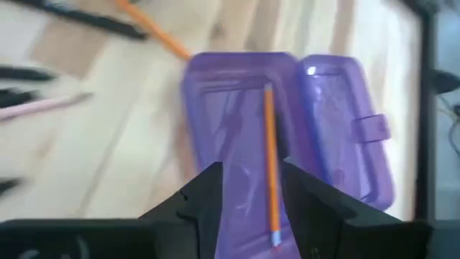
Query: Would you say the black pen located at (104,22) is left or right of the gripper?
Result: left
Query: Tell me whether the black pen located at (104,22) is above or below the gripper axis in the wrist view, and how far. Use metres. Number only. Positive means down.
Result: -0.075
Query: Going 0.4 m along the direction the fingers point: short of the purple supply box located at (350,130) still?
Result: Nope
Query: how much left or right till im lined up with the pencil located at (272,157)
Use metres. Number only. Positive means left.
Result: -0.036
Query: Say whether the arm needs to shift left or right to align with the purple supply box located at (350,130).
Result: right
Query: Forward gap along the gripper's pointing direction between gripper tips and the black pen located at (104,22) in metres? Number only.
Result: 0.139
